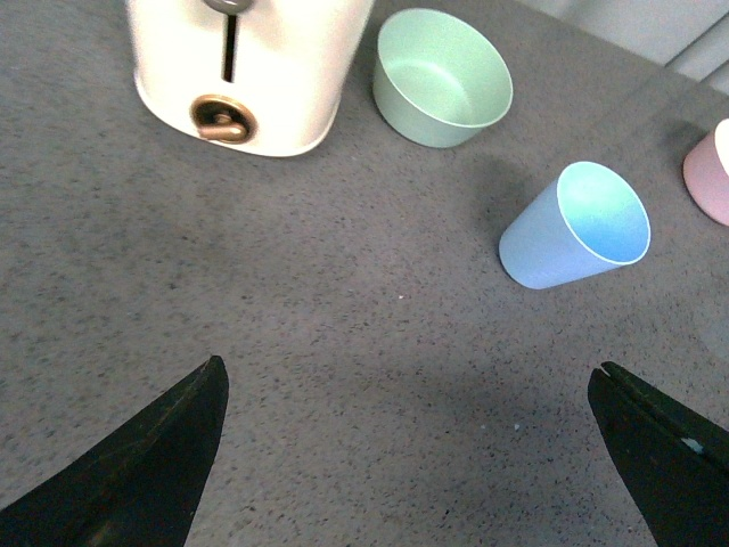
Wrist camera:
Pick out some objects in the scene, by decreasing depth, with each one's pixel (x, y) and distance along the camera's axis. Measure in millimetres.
pink cup: [706, 166], 463 mm
green bowl: [439, 82], 418 mm
blue plastic cup: [588, 221], 345 mm
white toaster: [254, 76], 241 mm

